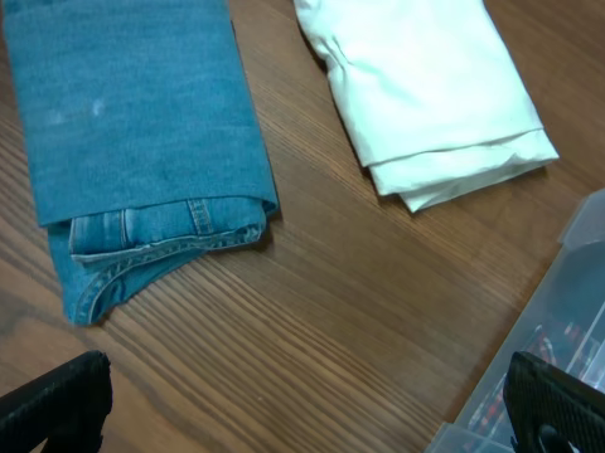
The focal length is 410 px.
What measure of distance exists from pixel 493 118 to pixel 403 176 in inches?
3.84

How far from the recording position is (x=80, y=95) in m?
0.314

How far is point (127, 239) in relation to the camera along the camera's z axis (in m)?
0.293

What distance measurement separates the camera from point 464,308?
370mm

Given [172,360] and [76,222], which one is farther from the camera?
[172,360]

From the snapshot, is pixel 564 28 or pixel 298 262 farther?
pixel 564 28

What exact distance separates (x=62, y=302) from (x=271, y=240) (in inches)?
6.81

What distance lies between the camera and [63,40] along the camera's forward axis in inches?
12.61

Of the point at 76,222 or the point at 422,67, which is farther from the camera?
the point at 422,67

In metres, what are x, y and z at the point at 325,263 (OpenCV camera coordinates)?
(0.021, 0.033, 0.359)

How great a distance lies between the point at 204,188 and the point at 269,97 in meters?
0.123

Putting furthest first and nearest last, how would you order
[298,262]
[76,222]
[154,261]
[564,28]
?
[564,28], [298,262], [154,261], [76,222]

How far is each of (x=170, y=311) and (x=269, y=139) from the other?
0.562 ft

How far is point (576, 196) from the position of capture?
1.333 feet

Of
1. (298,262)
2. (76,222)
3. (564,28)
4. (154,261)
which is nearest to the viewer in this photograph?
(76,222)

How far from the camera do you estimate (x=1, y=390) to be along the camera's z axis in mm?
311

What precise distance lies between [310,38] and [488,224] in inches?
9.50

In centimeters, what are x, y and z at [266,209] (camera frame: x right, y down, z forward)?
(-2.9, -1.4, 33.0)

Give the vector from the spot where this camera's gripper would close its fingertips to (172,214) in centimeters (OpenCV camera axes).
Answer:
(-9.5, -4.3, 20.3)

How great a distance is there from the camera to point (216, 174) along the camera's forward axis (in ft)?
1.018

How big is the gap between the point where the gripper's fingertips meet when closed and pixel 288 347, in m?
0.258

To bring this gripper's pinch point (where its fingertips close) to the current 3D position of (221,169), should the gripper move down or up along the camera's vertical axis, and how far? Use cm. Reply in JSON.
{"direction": "up", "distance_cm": 7.7}

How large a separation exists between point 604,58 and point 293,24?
0.346m

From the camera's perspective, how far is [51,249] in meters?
0.316

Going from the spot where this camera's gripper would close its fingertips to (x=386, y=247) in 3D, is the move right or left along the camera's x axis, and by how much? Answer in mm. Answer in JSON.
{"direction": "right", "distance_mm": 75}

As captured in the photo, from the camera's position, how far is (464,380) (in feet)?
1.179

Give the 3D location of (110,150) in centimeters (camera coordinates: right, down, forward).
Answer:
(-14.3, -5.7, 30.6)
